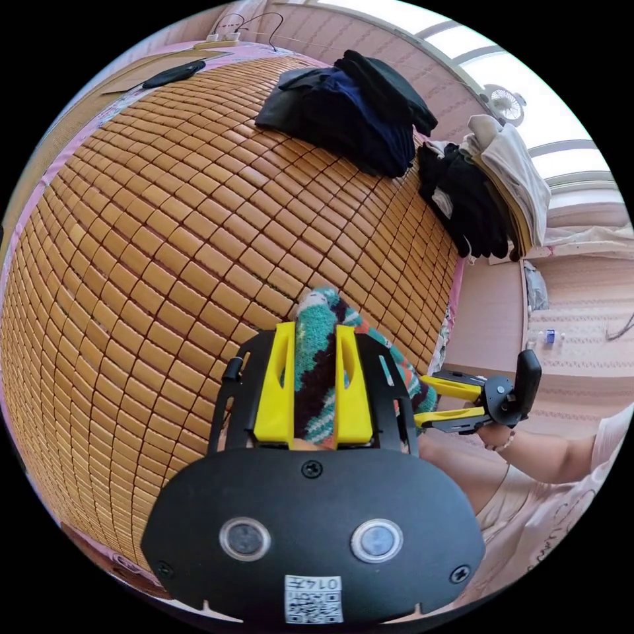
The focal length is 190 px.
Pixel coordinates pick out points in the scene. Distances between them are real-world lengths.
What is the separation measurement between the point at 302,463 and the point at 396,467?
0.03 meters

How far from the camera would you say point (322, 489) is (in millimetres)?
40

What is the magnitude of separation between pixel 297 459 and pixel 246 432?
2.4 centimetres

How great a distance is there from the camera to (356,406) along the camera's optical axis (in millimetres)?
72

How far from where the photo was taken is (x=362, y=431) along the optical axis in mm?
62

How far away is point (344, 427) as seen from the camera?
6.3 centimetres

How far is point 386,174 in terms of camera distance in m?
0.29

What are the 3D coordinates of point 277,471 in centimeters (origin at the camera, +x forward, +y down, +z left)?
(4.4, 4.4, 1.3)

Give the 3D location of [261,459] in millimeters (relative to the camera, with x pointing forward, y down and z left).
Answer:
(47, 42, 18)

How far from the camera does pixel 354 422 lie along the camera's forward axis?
0.07 m

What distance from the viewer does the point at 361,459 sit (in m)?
0.05

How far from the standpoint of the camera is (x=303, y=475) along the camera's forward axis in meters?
0.04

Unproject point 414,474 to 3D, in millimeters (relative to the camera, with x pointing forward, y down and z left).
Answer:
(42, 47, -29)

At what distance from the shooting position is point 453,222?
0.37 meters
